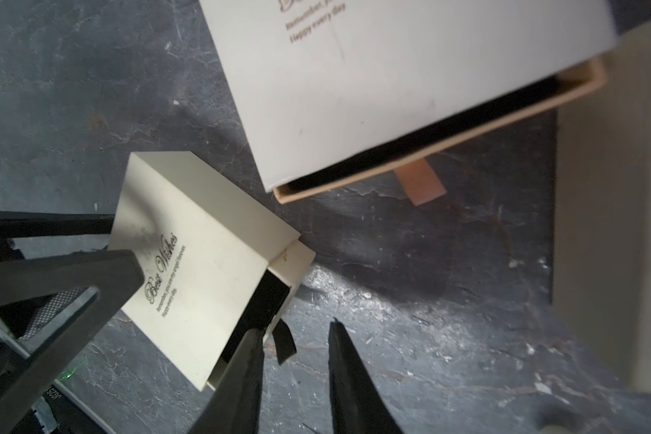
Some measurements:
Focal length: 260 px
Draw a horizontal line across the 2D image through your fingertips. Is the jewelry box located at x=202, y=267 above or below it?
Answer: In the 2D image, the jewelry box located at x=202, y=267 is above the fingertips.
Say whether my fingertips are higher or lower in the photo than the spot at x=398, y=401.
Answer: In the photo, the fingertips appear higher than the spot at x=398, y=401.
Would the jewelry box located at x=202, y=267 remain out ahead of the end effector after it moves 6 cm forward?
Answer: no
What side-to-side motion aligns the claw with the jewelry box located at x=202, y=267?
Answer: Roughly 4.0 cm to the left.
